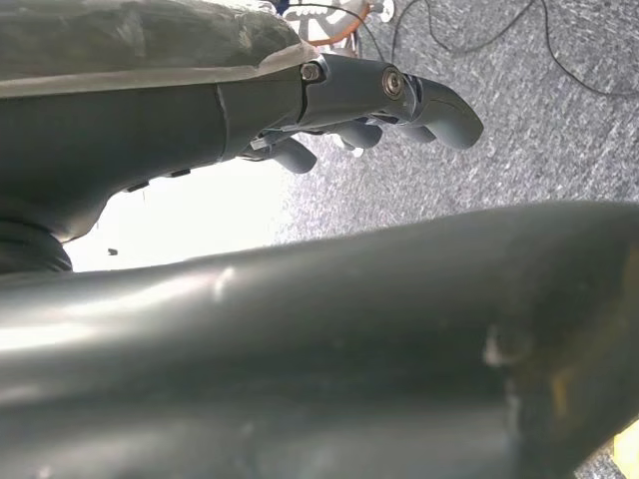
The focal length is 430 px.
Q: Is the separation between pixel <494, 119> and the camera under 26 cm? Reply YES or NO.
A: NO
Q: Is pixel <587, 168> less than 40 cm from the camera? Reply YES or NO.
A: NO
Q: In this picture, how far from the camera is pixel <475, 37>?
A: 66.2 cm
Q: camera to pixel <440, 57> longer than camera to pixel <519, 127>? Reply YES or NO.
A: YES
